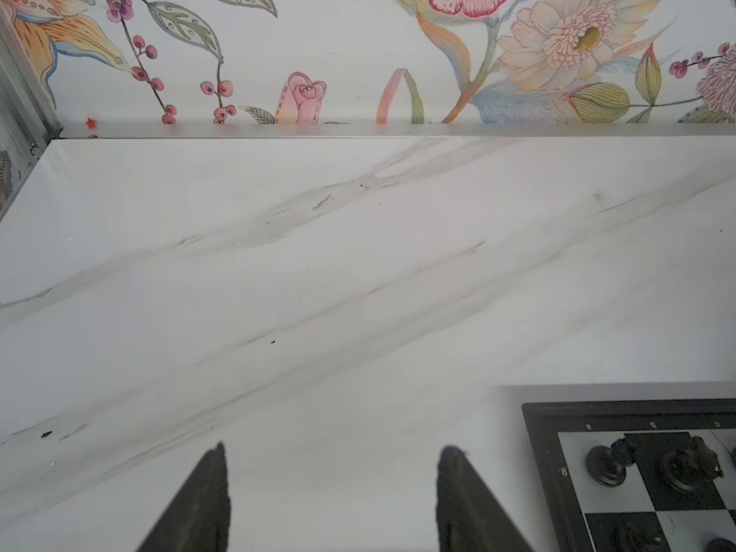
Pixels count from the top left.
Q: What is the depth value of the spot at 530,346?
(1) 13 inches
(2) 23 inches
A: 1
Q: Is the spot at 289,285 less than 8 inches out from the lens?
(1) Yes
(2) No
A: 2
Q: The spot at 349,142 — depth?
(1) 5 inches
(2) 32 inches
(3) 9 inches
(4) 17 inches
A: 4
